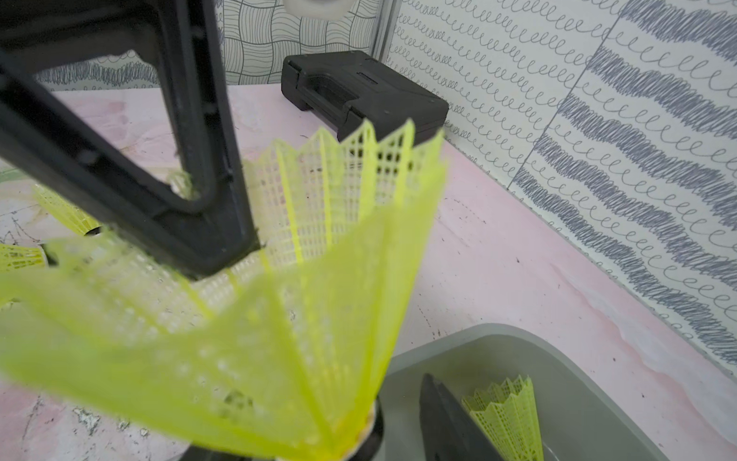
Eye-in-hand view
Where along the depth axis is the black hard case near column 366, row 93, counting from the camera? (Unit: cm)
47.4 centimetres.
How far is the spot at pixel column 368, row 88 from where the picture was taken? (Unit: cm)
49.2 centimetres.
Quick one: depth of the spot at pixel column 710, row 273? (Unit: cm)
38.9 centimetres.
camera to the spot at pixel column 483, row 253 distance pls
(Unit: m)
0.399 metres.
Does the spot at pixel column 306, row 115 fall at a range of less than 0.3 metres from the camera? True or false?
False.
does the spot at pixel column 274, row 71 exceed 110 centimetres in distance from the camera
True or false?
False.
